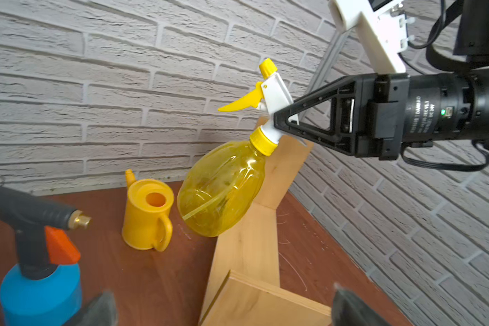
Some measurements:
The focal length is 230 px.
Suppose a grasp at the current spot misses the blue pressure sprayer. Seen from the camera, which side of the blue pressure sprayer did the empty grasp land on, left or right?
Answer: right
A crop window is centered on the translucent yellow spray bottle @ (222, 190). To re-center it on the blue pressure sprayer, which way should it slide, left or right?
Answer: left
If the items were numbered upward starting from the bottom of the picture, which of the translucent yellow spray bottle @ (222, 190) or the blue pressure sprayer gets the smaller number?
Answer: the blue pressure sprayer
